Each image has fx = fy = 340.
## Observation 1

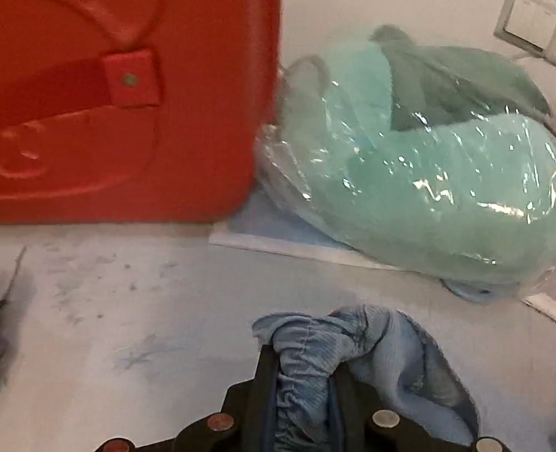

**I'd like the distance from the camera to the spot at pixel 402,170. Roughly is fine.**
approx. 0.16 m

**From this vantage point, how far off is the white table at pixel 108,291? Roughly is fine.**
approx. 0.21 m

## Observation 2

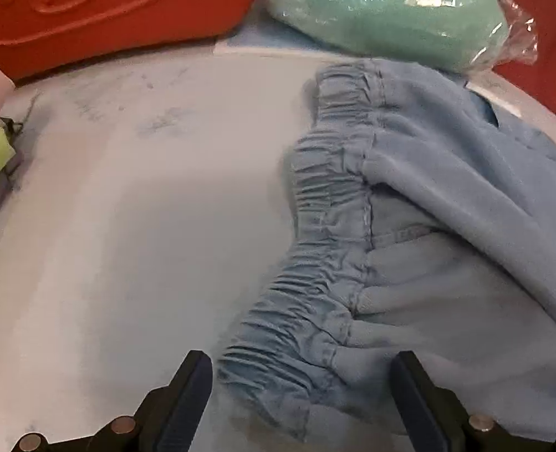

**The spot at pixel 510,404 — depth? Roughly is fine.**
approx. 0.11 m

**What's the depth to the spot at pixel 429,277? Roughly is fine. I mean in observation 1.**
approx. 0.22 m

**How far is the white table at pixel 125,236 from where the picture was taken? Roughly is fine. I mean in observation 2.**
approx. 0.18 m

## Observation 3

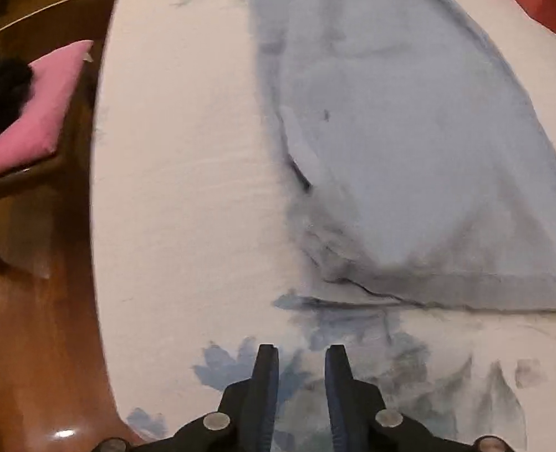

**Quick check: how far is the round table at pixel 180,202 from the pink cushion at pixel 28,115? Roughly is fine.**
approx. 0.63 m

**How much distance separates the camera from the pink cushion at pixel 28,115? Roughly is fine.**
approx. 0.53 m

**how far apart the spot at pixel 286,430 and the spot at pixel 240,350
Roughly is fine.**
approx. 0.04 m

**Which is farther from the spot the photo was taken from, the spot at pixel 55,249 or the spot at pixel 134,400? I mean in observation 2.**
the spot at pixel 55,249

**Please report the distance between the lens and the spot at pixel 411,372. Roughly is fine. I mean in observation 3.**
approx. 0.13 m

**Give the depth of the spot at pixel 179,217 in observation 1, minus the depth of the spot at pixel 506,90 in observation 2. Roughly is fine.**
-0.06 m

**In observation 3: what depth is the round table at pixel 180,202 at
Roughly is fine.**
approx. 0.17 m

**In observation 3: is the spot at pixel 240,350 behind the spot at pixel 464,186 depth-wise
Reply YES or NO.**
NO

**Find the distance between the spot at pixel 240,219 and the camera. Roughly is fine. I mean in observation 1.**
approx. 0.25 m

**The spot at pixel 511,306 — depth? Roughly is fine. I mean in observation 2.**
approx. 0.13 m

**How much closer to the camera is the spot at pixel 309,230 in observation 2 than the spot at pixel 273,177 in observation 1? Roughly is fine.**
0.03 m

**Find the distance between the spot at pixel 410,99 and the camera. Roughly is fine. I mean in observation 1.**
approx. 0.17 m

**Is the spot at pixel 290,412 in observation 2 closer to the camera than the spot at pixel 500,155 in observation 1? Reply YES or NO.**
YES

